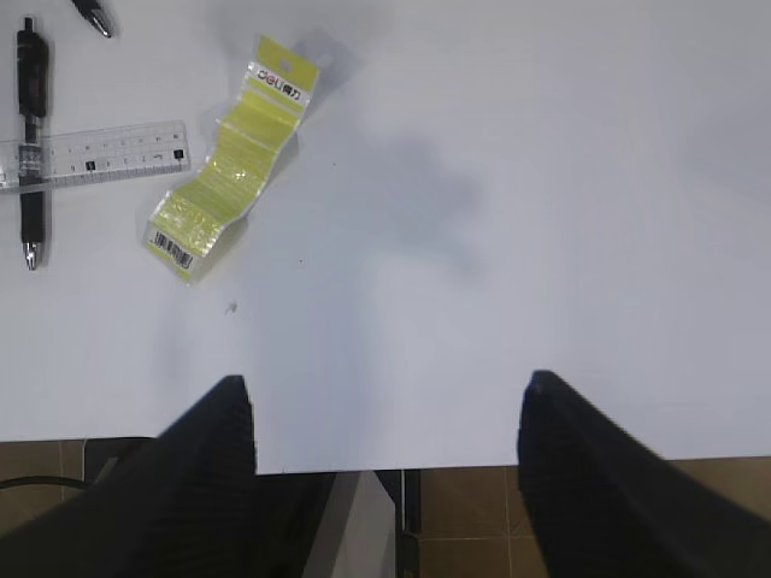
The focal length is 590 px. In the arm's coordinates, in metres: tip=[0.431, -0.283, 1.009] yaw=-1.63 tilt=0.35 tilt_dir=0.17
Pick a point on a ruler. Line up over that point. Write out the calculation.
Ruler: at (98, 149)
Spot straight below the gripper: (407, 275)
Error right in the image: about -0.182 m
Error up in the image: about 0.073 m
Image right, in the arm's axes = (cos(yaw), sin(yaw)) = (cos(-1.63), sin(-1.63)) = (-0.059, -0.998)
Image up, in the arm's axes = (-sin(yaw), cos(yaw)) = (0.998, -0.059)
Move = error right * image right + error up * image up = -0.182 * (-0.059, -0.998) + 0.073 * (0.998, -0.059) = (0.084, 0.177) m
Target = tip + move = (0.431, -0.283) + (0.084, 0.177) = (0.515, -0.106) m
Length of the move = sqrt(0.084^2 + 0.177^2) = 0.196 m
Lined up before moving (within 0.02 m)? 0.196 >= 0.02, so no
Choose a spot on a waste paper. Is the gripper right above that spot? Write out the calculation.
Waste paper: at (235, 163)
Spot straight below the gripper: (407, 275)
Error right in the image: about -0.099 m
Error up in the image: about 0.065 m
Image right, in the arm's axes = (cos(yaw), sin(yaw)) = (cos(-1.63), sin(-1.63)) = (-0.059, -0.998)
Image up, in the arm's axes = (-sin(yaw), cos(yaw)) = (0.998, -0.059)
Move = error right * image right + error up * image up = -0.099 * (-0.059, -0.998) + 0.065 * (0.998, -0.059) = (0.071, 0.095) m
Target = tip + move = (0.431, -0.283) + (0.071, 0.095) = (0.502, -0.188) m
Length of the move = sqrt(0.071^2 + 0.095^2) = 0.119 m
Lined up (within 0.02 m)? 0.119 >= 0.02, so no
